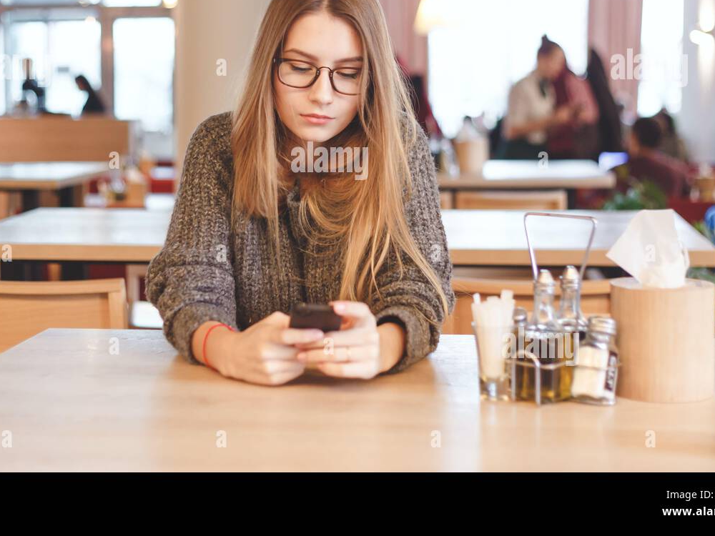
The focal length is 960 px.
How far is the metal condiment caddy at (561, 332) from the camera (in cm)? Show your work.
Opposite edges: (562, 212), (562, 401)
Real size ≈ 21.6 cm
Size in pixels = 401 - 212 = 189 px
Distance = focal length · real size / size in pixels = 960 · 21.6 / 189 = 109.7 cm
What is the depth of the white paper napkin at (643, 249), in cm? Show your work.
Opposite edges: (606, 254), (688, 254)
Real size ≈ 9.6 cm
Size in pixels = 688 - 606 = 82 px
Distance = focal length · real size / size in pixels = 960 · 9.6 / 82 = 112.4 cm
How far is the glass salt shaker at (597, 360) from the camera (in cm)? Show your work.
Opposite edges: (602, 315), (593, 403)
Real size ≈ 10.0 cm
Size in pixels = √((602 - 593)² + (403 - 315)²) = 88 px
Distance = focal length · real size / size in pixels = 960 · 10.0 / 88 = 109.1 cm
